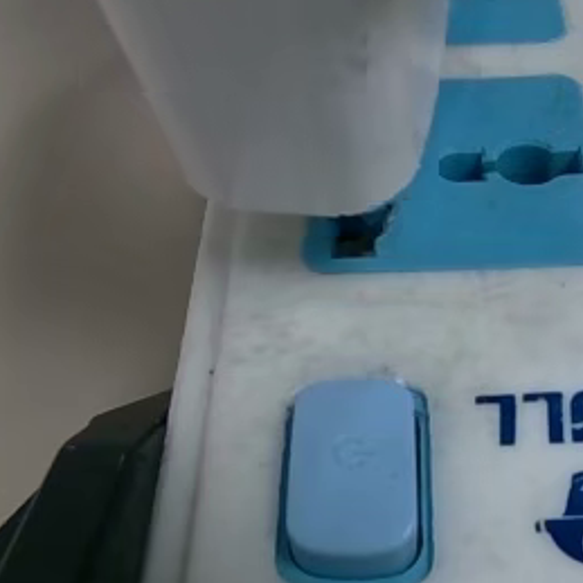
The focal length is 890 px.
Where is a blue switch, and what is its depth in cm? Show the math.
Pixel: (354, 534)
Edge pixels: (284, 485), (424, 485)
Apparent size = 424 - 284 = 140 px
True size ~ 1.1 cm
Distance = focal length * true size / apparent size = 890 * 1.1 / 140 = 7.0 cm
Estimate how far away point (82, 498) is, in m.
0.073
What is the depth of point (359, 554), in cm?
7.0
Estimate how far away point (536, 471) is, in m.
0.076
